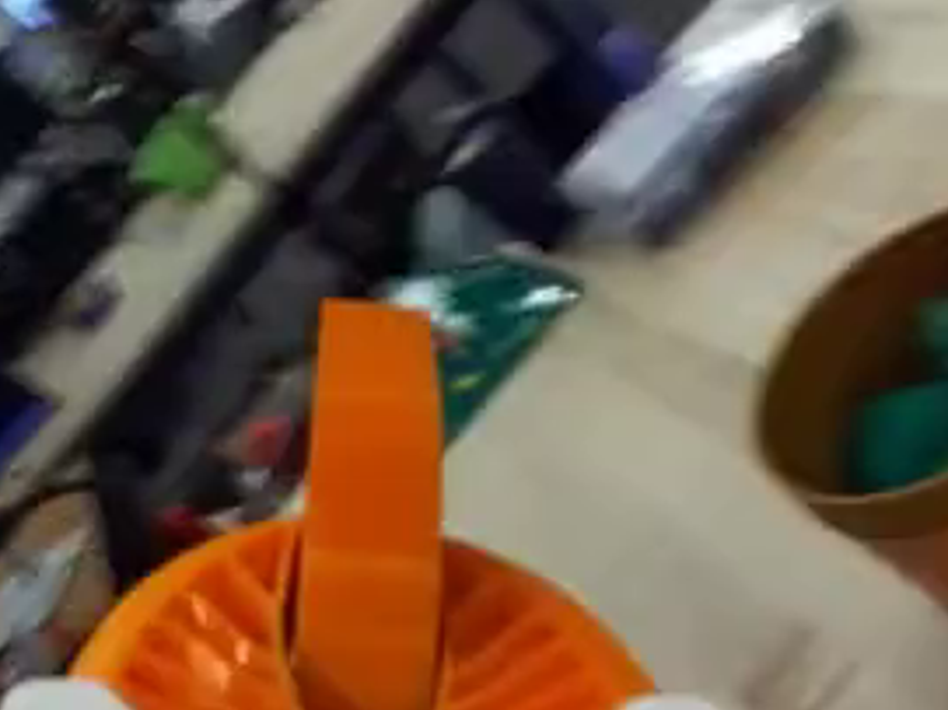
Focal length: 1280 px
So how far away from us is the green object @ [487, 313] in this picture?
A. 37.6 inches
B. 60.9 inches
A. 37.6 inches

